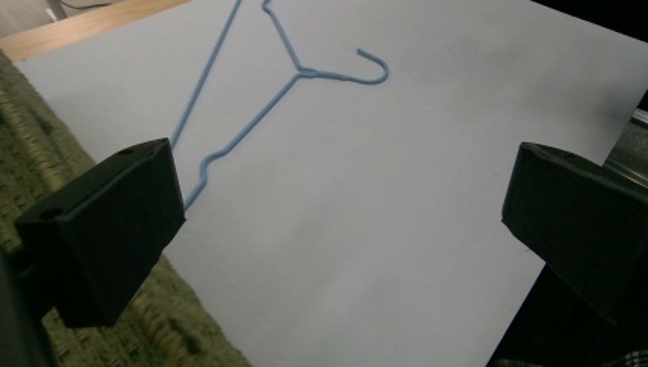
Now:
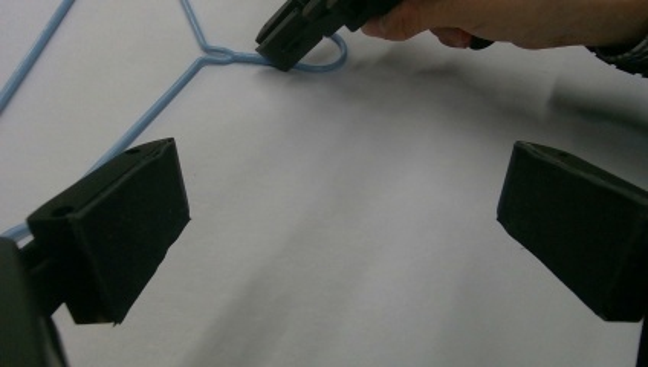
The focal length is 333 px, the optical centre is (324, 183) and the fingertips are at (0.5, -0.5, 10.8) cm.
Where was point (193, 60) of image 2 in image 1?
[291, 76]
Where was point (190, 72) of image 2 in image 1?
[291, 82]
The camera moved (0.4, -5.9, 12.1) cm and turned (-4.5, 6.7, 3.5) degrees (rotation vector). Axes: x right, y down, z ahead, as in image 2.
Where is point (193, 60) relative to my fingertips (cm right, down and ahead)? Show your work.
Same point in image 1: (291, 76)
Lens distortion: small
Corrected for the turn = (291, 76) rotated by (4.5, -6.7, -3.5) degrees = (242, 47)
Parallax in x = 242 - 193 = 49 px
Pixels from centre = 242 - 324 = -82 px
Depth = (focal length * move right - pixels from centre * move ahead) / parallax = (333 * 0.4 - (-82) * 12.1) / 49 = (133.2 - (-992.2)) / 49 = 1125.4 / 49 = 23.0 cm
Right of the camera: about -9.1 cm
Down from the camera: about -8.6 cm
Offset = (right, down, depth) - fingertips = (-9.1, -8.6, 23.0) - (0.5, -0.5, 10.8) = (-9.6, -8.1, 12.2) cm
Between the fingers? no
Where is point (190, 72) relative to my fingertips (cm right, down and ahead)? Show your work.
Same point in image 1: (291, 82)
Lens distortion: small
Corrected for the turn = (291, 82) rotated by (4.5, -6.7, -3.5) degrees = (242, 54)
Parallax in x = 242 - 190 = 52 px
Pixels from centre = 242 - 324 = -82 px
Depth = (focal length * move right - pixels from centre * move ahead) / parallax = (333 * 0.4 - (-82) * 12.1) / 52 = (133.2 - (-992.2)) / 52 = 1125.4 / 52 = 21.6 cm
Right of the camera = (x - centre x) * depth / focal length = (190 - 324) * 21.6 / 333 = -8.7 cm
Down from the camera = (y - centre y) * depth / focal length = (72 - 183) * 21.6 / 333 = -7.2 cm
Offset = (right, down, depth) - fingertips = (-8.7, -7.2, 21.6) - (0.5, -0.5, 10.8) = (-9.2, -6.7, 10.8) cm
Between the fingers? no
